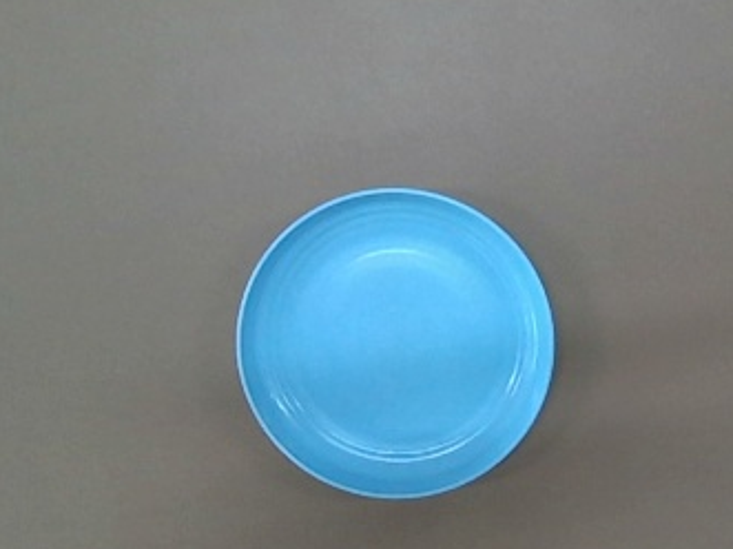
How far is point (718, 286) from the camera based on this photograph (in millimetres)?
535

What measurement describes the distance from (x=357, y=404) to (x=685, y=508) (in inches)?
9.11

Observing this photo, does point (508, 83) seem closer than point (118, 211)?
Yes

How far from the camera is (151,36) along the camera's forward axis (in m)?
0.555

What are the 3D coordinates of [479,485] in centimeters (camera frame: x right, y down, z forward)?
(7.6, 14.1, 56.7)

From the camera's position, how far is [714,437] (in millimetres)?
546

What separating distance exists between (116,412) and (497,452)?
9.88 inches

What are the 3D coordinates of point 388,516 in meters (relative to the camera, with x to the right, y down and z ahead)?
(0.016, 0.163, 0.576)

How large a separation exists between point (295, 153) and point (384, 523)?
0.251 meters

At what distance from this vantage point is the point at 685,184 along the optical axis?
529mm

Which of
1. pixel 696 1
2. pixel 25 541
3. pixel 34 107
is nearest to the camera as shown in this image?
pixel 696 1

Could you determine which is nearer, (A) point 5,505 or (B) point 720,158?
(B) point 720,158

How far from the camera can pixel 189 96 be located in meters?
0.557

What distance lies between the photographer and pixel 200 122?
0.558 meters

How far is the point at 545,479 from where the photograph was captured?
0.562m

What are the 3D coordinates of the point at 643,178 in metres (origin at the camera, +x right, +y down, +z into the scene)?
(0.177, -0.062, 0.532)

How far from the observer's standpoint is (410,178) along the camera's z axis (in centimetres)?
54.8

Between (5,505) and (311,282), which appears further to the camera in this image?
(5,505)

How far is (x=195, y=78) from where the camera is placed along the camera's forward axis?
55.5 cm

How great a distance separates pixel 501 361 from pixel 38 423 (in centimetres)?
30.7

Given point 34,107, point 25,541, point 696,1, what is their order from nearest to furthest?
point 696,1 < point 34,107 < point 25,541

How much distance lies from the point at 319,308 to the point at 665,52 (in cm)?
27.2

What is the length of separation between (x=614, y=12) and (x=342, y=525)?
0.378m
